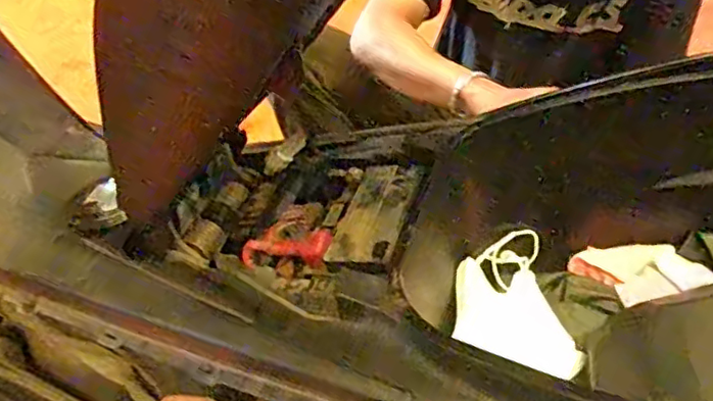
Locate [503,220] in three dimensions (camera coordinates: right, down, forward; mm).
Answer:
(134, 19, 563)

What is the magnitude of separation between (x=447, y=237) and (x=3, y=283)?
0.381 metres

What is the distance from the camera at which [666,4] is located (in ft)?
2.859

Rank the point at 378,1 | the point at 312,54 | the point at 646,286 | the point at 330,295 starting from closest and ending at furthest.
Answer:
the point at 330,295, the point at 646,286, the point at 378,1, the point at 312,54

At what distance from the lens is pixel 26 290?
0.524 meters

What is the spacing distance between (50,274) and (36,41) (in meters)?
0.956

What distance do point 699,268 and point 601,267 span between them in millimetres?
83

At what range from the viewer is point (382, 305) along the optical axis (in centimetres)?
38.0

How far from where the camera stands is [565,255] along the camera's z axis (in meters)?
0.572

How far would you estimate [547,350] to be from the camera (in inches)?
20.45

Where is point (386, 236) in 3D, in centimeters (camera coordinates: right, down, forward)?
(2.1, 2.5, 43.7)

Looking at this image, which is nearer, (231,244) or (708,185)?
(231,244)

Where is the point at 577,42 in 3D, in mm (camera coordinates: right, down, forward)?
(330, -236, 916)

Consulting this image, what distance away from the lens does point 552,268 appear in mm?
572

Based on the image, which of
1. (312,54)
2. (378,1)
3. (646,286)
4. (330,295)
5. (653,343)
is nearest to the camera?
(330,295)

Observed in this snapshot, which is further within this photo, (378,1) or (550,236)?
(378,1)

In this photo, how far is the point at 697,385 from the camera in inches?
16.86

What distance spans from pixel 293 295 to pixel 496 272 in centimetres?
21.1

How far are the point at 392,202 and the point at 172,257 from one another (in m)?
0.172

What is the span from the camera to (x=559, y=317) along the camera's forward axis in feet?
1.803

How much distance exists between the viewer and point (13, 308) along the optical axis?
0.524 metres

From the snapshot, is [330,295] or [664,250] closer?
[330,295]
